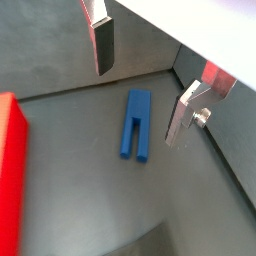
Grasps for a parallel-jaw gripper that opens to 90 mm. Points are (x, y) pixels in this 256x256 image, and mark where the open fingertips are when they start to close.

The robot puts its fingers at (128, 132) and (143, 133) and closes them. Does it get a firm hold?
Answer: No

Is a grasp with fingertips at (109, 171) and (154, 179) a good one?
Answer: No

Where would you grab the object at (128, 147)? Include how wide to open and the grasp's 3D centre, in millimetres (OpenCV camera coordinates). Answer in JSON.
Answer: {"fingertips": [[118, 121], [155, 127]], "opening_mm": 61, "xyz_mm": [19, -6, 254]}

